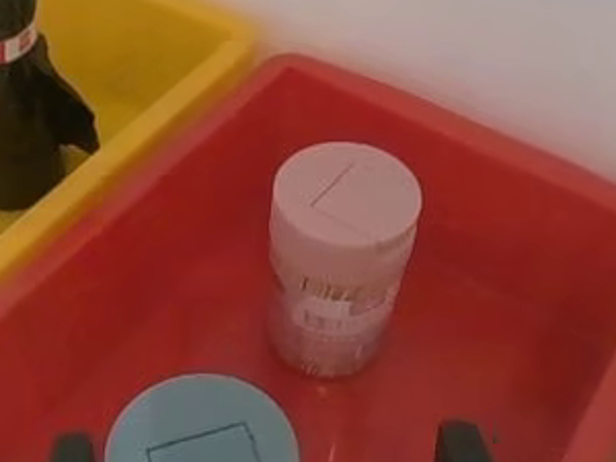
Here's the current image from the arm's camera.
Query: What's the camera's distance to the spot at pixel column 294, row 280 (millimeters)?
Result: 280
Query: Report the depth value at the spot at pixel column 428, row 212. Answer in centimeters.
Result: 34.9
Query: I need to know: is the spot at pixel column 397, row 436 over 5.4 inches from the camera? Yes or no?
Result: yes
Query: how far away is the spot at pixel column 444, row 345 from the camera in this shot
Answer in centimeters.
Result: 33.4
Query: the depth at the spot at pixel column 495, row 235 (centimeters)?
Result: 33.8
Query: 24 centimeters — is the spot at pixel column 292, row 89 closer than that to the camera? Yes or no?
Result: no
